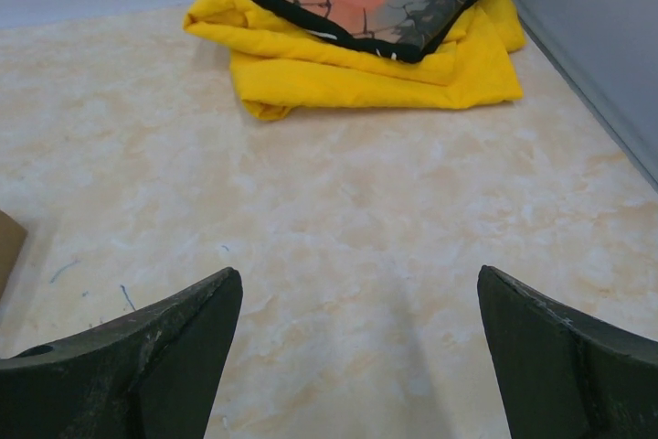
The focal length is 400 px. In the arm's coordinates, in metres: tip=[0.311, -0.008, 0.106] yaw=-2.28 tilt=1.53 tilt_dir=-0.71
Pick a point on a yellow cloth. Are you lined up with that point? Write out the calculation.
Yellow cloth: at (293, 70)
Going straight down, the gripper lands at: (369, 360)
Gap right in the picture ≈ -0.061 m
Gap up in the picture ≈ 0.222 m
Picture right, in the arm's axes = (cos(yaw), sin(yaw)) = (cos(-2.28), sin(-2.28)) = (-0.651, -0.759)
Picture up, in the arm's axes = (-sin(yaw), cos(yaw)) = (0.759, -0.651)
Move = gap right × picture right + gap up × picture up = -0.061 × (-0.651, -0.759) + 0.222 × (0.759, -0.651) = (0.208, -0.098) m
Target = tip + move = (0.311, -0.008) + (0.208, -0.098) = (0.519, -0.106) m
Length of the move = √(0.208² + (-0.098)²) = 0.230 m
Lined up (within 0.02 m)? 0.230 ≥ 0.02, so no
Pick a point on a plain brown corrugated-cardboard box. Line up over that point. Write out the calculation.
Plain brown corrugated-cardboard box: at (3, 230)
Going straight down, the gripper lands at: (369, 360)
Gap right in the picture ≈ -0.241 m
Gap up in the picture ≈ 0.079 m
Picture right, in the arm's axes = (cos(yaw), sin(yaw)) = (cos(-2.28), sin(-2.28)) = (-0.651, -0.759)
Picture up, in the arm's axes = (-sin(yaw), cos(yaw)) = (0.759, -0.651)
Move = gap right × picture right + gap up × picture up = -0.241 × (-0.651, -0.759) + 0.079 × (0.759, -0.651) = (0.217, 0.131) m
Target = tip + move = (0.311, -0.008) + (0.217, 0.131) = (0.528, 0.123) m
Length of the move = √(0.217² + 0.131²) = 0.253 m
Lined up already (within 0.02 m)? 0.253 ≥ 0.02, so no
